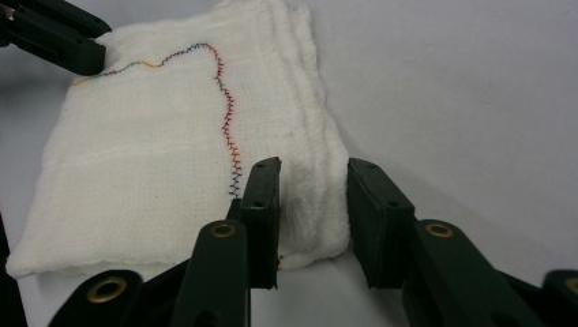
From where this photo was taken, how far away is pixel <457, 200>? Report lengths in inches.
Approximately 4.2 in

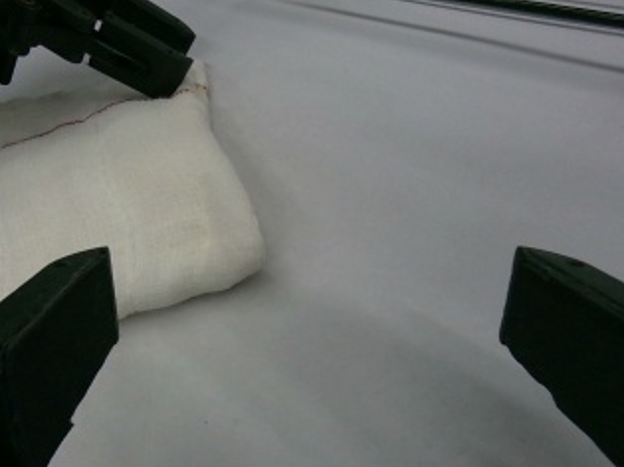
From where this photo was taken, how far away is pixel <205, 155>? Report lengths in inches.
Approximately 6.5 in

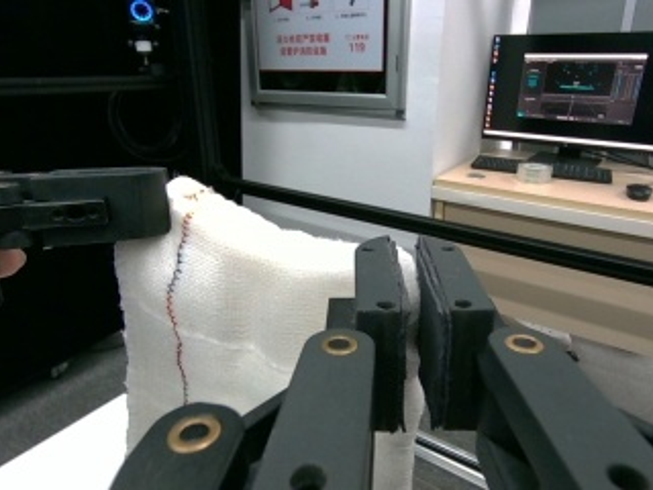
From where this photo was taken, how far away is pixel <139, 374>? Report lengths in inches.
Approximately 7.2 in

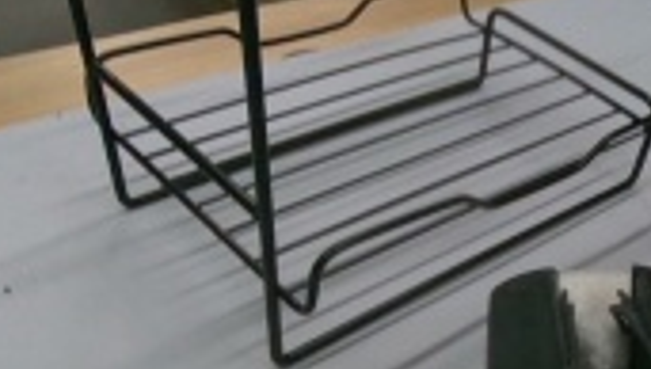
From where this photo was taken, how far away is pixel <74, 169>? Report lengths in inches.
Approximately 14.7 in

